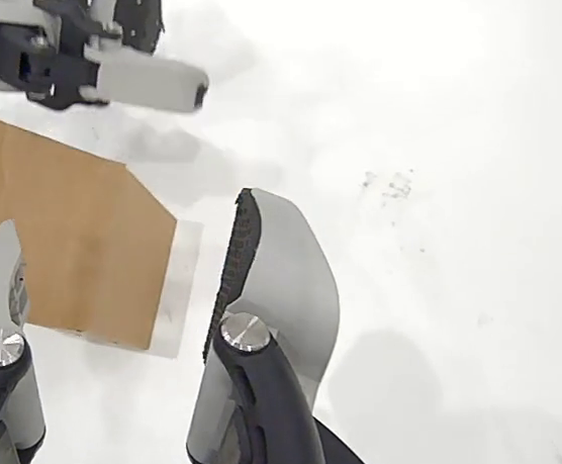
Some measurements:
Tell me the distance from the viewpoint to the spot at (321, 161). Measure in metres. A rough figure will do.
The image puts the spot at (321, 161) at a depth of 0.29 meters.
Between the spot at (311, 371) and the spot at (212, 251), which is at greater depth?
From the camera's viewpoint, the farther of the spot at (311, 371) and the spot at (212, 251) is the spot at (212, 251).
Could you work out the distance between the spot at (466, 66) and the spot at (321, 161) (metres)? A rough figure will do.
Going straight from the spot at (466, 66) to the spot at (321, 161) covers 0.09 meters.
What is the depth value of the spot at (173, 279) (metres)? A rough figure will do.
The spot at (173, 279) lies at roughly 0.28 meters from the camera.
